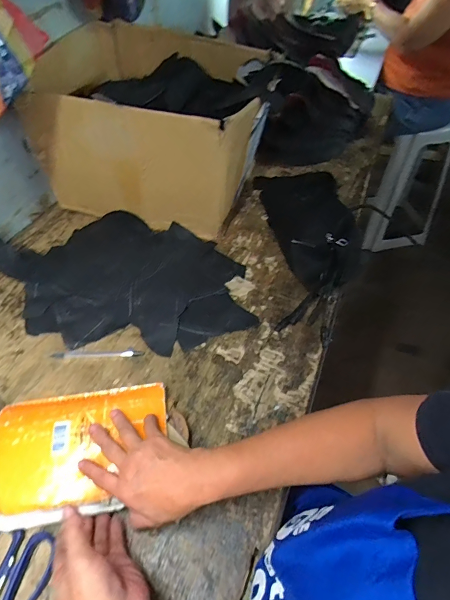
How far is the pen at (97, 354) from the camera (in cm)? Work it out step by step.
Opposite edges: (51, 355), (143, 353)
Real size parallel to the image plane ≈ 13.8 cm
Apparent size = √((143 - 51)² + (355 - 353)²) = 92 px
Focal length ≈ 370 px
Depth = focal length × real size / apparent size = 370 × 13.8 / 92 = 55.5 cm
